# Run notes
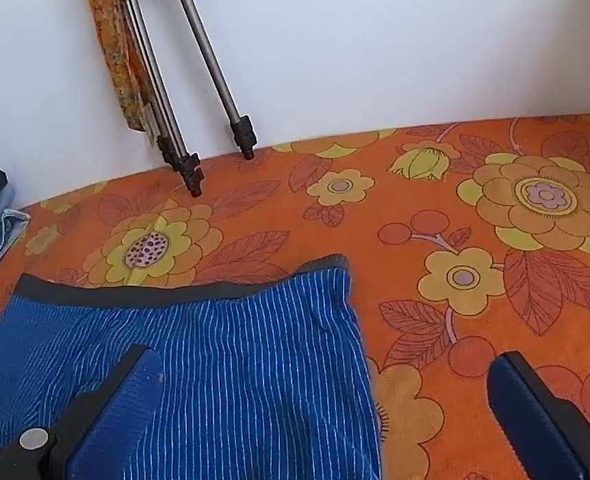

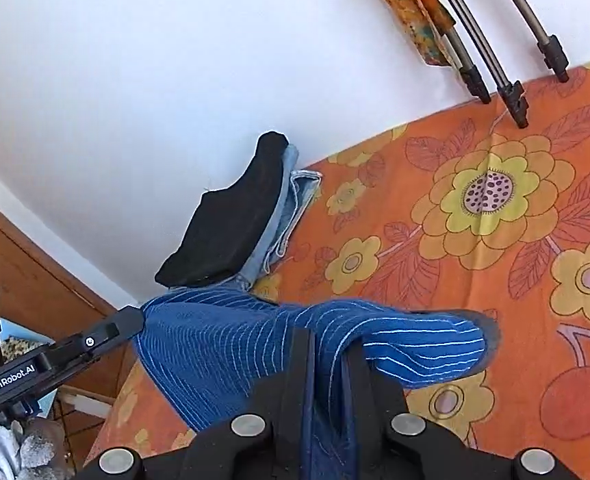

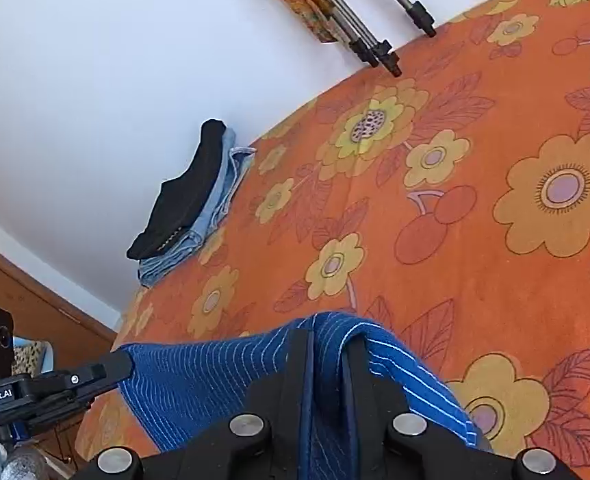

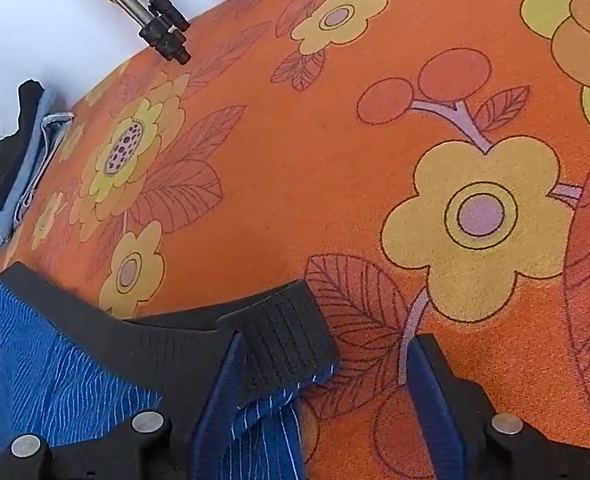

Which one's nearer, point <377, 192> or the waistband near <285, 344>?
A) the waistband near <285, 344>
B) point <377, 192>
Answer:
A) the waistband near <285, 344>
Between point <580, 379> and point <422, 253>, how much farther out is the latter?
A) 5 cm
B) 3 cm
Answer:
A) 5 cm
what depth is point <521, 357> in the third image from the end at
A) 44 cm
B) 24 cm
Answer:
B) 24 cm
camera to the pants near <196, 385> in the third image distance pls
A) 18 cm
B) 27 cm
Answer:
A) 18 cm
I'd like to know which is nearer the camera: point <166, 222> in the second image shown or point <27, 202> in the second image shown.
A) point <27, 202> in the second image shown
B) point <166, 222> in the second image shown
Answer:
B) point <166, 222> in the second image shown
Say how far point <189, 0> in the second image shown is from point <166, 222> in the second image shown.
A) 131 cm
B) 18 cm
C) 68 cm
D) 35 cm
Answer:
C) 68 cm
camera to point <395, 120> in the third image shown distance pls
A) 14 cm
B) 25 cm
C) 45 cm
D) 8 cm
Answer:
C) 45 cm
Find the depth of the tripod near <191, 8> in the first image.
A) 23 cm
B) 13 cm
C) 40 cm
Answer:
C) 40 cm
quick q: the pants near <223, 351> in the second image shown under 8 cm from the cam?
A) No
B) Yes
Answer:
A) No
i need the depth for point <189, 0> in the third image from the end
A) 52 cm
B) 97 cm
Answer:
A) 52 cm
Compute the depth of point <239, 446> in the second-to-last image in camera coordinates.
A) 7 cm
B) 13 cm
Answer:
A) 7 cm
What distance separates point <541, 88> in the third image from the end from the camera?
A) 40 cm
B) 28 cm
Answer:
A) 40 cm
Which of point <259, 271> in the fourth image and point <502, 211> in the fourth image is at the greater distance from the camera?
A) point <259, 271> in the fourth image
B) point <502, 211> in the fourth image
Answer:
A) point <259, 271> in the fourth image
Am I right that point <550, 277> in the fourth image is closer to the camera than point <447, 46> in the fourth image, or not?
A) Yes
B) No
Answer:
A) Yes
